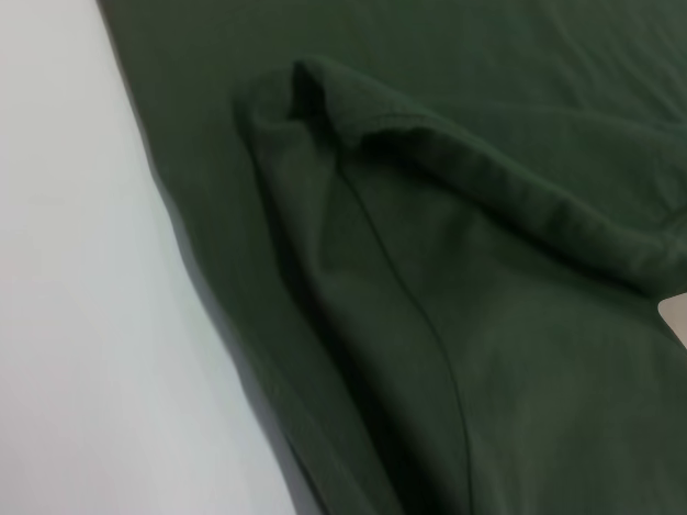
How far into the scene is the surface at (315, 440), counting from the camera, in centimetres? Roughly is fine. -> 20 centimetres
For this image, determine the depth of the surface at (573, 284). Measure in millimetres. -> 277 millimetres
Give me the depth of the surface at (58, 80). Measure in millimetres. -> 238 millimetres
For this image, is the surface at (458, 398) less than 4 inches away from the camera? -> nope
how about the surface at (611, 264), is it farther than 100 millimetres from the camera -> yep
